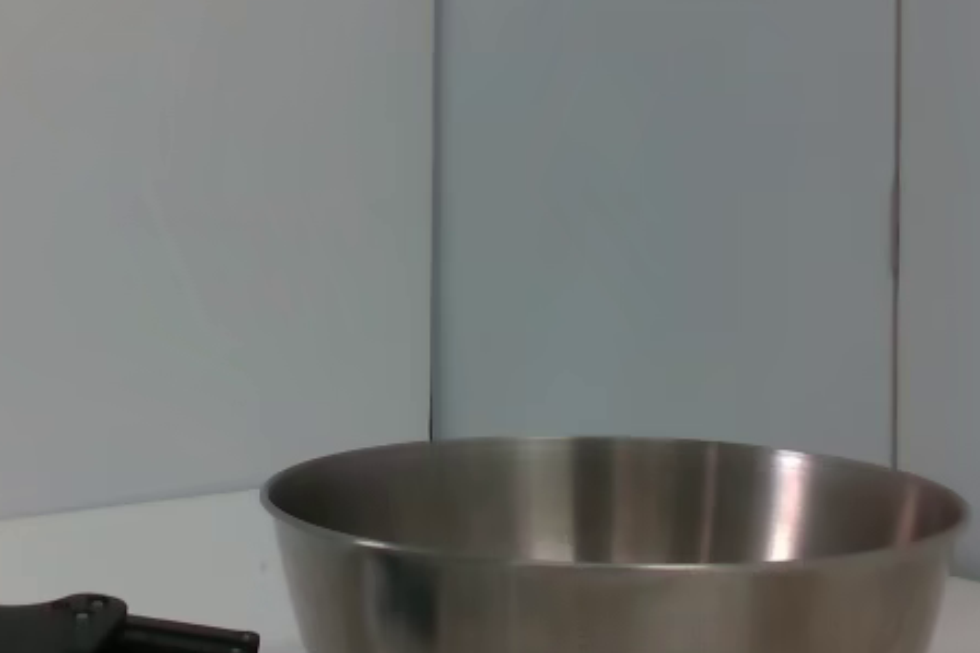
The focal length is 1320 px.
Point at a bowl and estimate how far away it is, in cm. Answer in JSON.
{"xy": [631, 630], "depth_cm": 35.5}
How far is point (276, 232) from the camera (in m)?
0.93
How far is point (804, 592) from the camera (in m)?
0.36
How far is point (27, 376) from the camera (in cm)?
84.1
